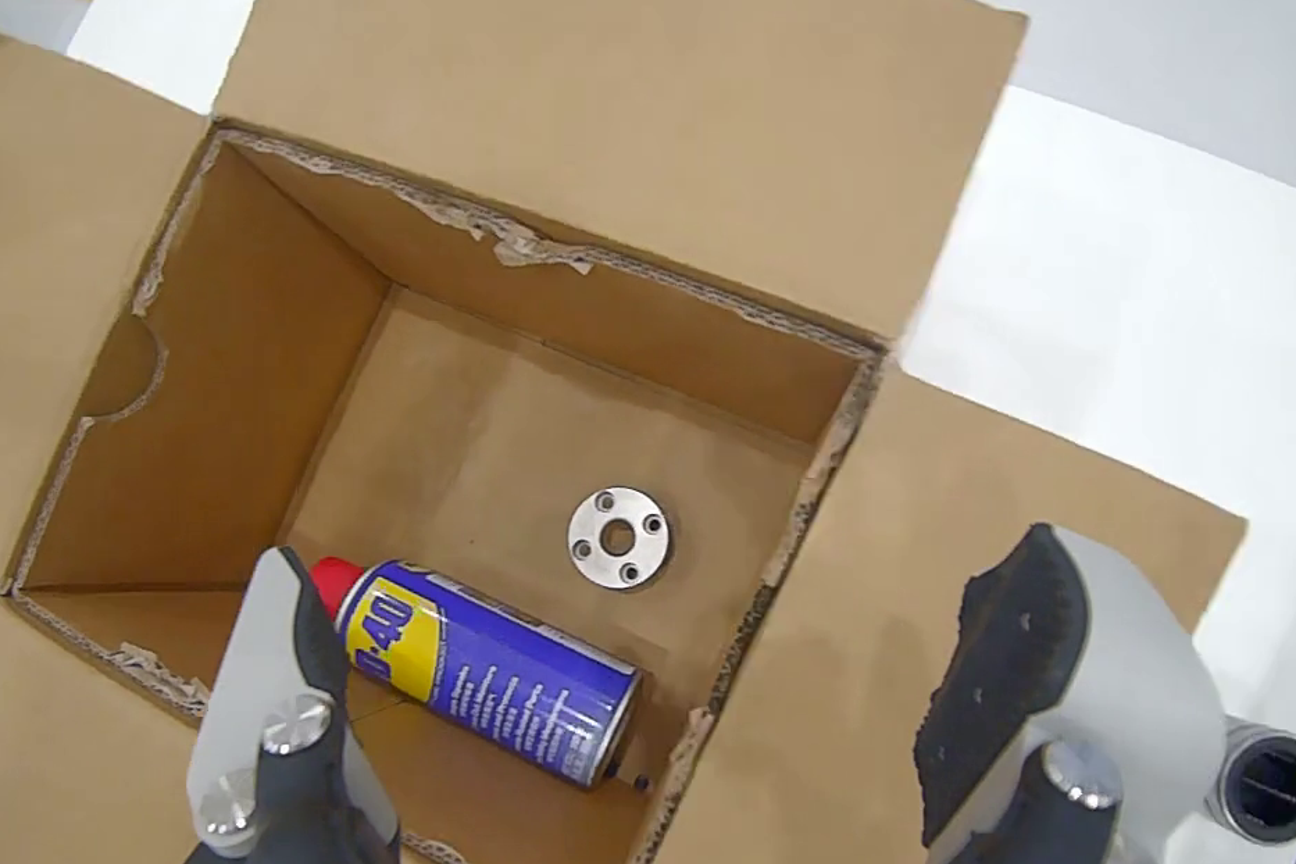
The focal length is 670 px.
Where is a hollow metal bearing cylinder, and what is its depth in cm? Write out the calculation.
Pixel: (616, 527)
Endpoints: (568, 538), (670, 538)
Apparent span = 670 - 568 = 102 px
Physical span ≈ 5.7 cm
Distance from the camera = focal length × physical span / apparent span = 670 × 5.7 / 102 = 37.4 cm
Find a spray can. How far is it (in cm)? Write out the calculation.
Pixel: (492, 668)
Endpoints: (439, 712), (494, 602)
Apparent span = √((494 - 439)² + (712 - 602)²) = 123 px
Physical span ≈ 6.2 cm
Distance from the camera = focal length × physical span / apparent span = 670 × 6.2 / 123 = 33.8 cm
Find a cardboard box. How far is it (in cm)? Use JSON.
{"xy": [542, 200], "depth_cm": 24.6}
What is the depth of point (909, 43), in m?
0.220
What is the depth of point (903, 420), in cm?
22.3
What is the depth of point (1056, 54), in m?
1.017
